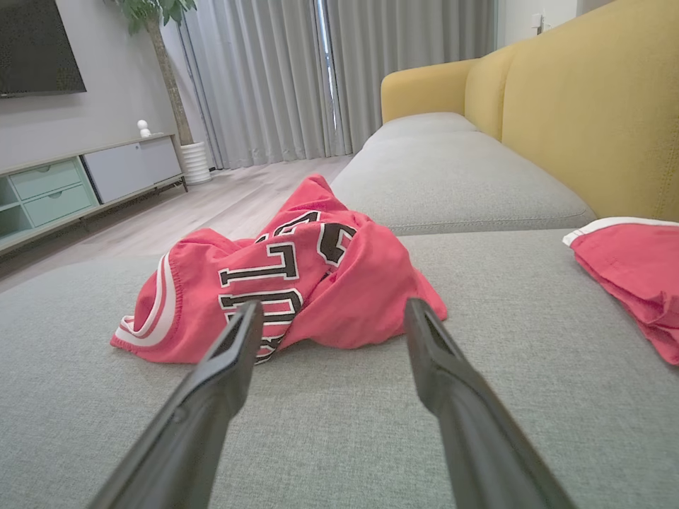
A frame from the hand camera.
Taking depth into account, the spot at [32, 307] and the spot at [115, 295] are 0.12 m apart.
As for the spot at [114, 406] and the spot at [370, 447], the farther away is the spot at [114, 406].
From where the picture was taken, the spot at [664, 483] is about 0.15 m away.
Measured from the camera, the spot at [32, 307] is 0.42 m away.
The spot at [474, 102] appears at a camera distance of 2.10 m.
Measured from the camera, the farther of the spot at [499, 92] and the spot at [115, 295] is the spot at [499, 92].
